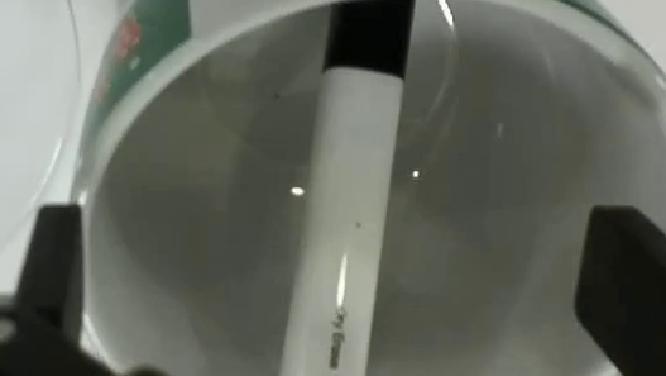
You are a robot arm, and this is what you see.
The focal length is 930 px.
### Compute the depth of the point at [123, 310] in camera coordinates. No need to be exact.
Its depth is about 18 centimeters.

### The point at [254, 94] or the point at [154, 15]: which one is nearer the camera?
Going with the point at [154, 15].

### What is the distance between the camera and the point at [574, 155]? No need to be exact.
22 centimeters, roughly.

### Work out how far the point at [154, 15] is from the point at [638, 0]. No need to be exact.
Straight line: 14 centimeters.

